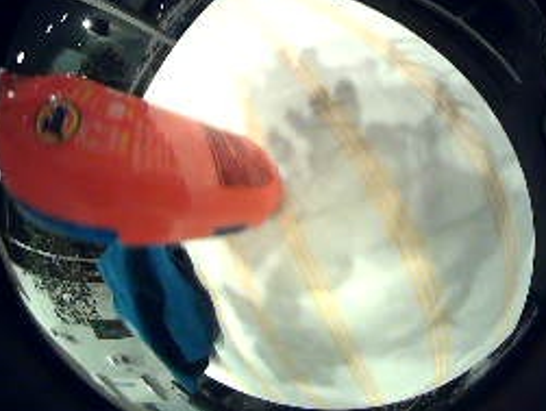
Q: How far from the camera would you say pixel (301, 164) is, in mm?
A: Maybe 116 millimetres.
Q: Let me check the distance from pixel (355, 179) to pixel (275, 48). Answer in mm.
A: Somewhere around 164 millimetres.
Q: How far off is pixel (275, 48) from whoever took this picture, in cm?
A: It's 12.3 centimetres away.
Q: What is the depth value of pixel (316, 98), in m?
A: That's 0.105 metres.
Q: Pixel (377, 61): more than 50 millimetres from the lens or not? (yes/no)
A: yes
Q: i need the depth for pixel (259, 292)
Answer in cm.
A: Approximately 14.3 centimetres.
